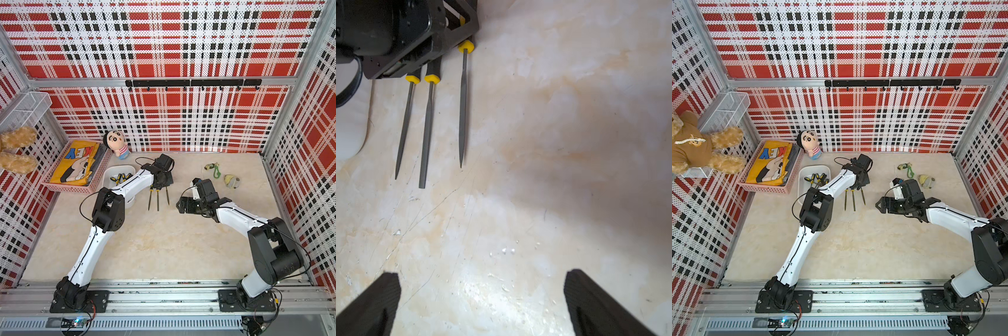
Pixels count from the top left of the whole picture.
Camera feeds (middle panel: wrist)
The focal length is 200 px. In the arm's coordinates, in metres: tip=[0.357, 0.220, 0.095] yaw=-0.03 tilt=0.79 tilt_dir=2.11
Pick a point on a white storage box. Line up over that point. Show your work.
White storage box: pixel (341, 123)
Where the gripper would land: (527, 256)
Offset right in the image ≈ -0.218 m
Offset up in the image ≈ 0.136 m
Image right, in the arm's axes = (cos(yaw), sin(yaw)) = (cos(-0.03), sin(-0.03)) = (1.000, -0.030)
Image up, in the arm's axes = (-sin(yaw), cos(yaw)) = (0.030, 1.000)
Move = offset right * image right + offset up * image up = -0.218 * (1.000, -0.030) + 0.136 * (0.030, 1.000) = (-0.214, 0.143) m
Goal = tip + move = (0.357, 0.220) + (-0.214, 0.143) = (0.143, 0.363) m
Length of the move = sqrt((-0.214)^2 + 0.143^2) = 0.257 m
Lined up before moving (within 0.02 m)? 0.257 >= 0.02, so no
